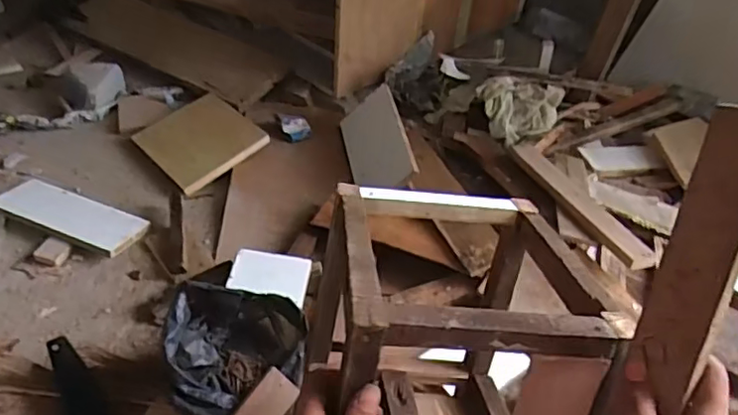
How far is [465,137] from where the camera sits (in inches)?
49.35

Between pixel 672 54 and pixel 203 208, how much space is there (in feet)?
3.759

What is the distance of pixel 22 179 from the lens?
3.709 ft

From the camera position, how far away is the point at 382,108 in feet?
4.034

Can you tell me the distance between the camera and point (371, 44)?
1.368 meters

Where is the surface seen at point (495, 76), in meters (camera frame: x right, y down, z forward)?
(0.270, -0.279, 1.280)

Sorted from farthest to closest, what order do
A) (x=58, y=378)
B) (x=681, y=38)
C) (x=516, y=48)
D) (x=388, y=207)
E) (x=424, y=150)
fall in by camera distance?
(x=516, y=48), (x=681, y=38), (x=424, y=150), (x=58, y=378), (x=388, y=207)

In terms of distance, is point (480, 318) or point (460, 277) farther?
point (460, 277)

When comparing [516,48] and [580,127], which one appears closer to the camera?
[580,127]

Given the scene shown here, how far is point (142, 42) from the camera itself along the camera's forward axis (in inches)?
59.55

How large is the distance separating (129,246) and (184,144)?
28.3 centimetres

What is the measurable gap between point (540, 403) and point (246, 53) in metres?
1.223

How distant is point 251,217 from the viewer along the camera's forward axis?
1.095m

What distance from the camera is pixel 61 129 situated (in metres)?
1.251

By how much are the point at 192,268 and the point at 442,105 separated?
0.683 m

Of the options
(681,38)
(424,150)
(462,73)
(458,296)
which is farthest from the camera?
(681,38)

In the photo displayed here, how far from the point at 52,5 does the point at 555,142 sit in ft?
4.546

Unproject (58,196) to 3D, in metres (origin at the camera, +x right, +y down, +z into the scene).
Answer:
(-0.571, -0.021, 1.093)

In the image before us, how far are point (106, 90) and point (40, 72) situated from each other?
9.17 inches

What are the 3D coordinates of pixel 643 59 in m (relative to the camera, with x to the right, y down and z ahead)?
(0.670, -0.362, 1.467)

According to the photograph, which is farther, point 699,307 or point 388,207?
point 388,207

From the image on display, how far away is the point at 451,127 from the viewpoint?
131.6cm

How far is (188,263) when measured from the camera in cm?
98.1
